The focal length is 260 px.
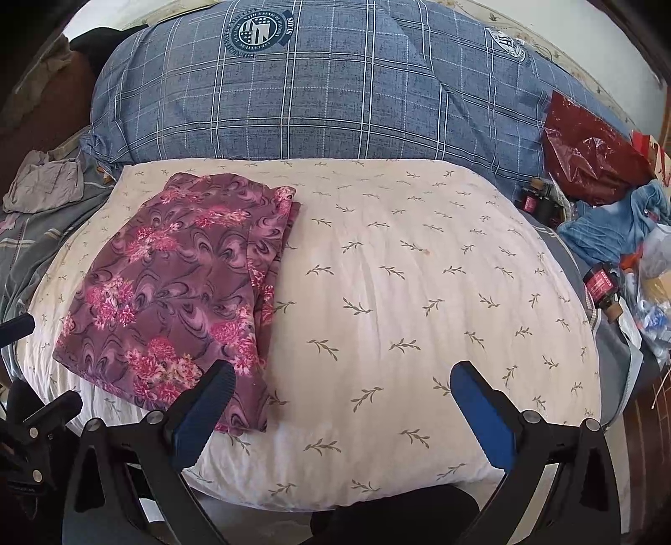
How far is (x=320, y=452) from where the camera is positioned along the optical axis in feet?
0.517

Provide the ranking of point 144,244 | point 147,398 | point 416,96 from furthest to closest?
point 416,96 > point 144,244 > point 147,398

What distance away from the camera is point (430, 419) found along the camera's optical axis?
0.172m

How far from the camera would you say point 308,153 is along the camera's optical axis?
17.60 inches

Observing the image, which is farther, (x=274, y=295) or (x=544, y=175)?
(x=544, y=175)

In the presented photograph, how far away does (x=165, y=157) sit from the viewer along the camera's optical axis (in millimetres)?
420

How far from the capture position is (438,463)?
0.513 ft

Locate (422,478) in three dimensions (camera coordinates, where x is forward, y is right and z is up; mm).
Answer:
(152, 64, -149)

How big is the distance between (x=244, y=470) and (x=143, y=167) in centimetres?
59.6

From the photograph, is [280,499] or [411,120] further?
[411,120]

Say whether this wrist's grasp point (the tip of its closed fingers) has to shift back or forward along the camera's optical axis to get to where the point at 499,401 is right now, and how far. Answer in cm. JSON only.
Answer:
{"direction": "back", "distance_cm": 6.1}

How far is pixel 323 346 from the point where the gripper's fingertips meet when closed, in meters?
0.074

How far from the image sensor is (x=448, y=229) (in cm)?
30.1

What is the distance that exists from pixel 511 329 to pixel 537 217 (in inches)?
15.80

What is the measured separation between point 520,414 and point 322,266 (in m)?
0.212

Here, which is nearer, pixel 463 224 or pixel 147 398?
pixel 147 398

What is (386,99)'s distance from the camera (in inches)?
15.04

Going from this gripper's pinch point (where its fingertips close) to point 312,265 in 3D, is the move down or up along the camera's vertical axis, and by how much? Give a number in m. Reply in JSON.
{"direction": "up", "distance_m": 0.057}

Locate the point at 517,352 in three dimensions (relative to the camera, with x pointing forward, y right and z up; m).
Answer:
(0.201, 0.171, -0.064)

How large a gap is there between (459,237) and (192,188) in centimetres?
35.2

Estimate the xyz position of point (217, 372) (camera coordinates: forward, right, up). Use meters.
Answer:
(0.088, -0.047, -0.033)

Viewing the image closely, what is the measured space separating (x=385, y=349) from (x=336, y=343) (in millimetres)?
40

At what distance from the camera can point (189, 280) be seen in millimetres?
185

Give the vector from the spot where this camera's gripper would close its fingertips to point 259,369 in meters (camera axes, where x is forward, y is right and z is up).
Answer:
(0.035, -0.055, -0.020)

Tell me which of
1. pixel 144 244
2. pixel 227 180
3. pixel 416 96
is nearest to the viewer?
pixel 144 244

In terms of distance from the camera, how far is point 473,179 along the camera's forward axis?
0.412 metres

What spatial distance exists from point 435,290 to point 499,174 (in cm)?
41.5
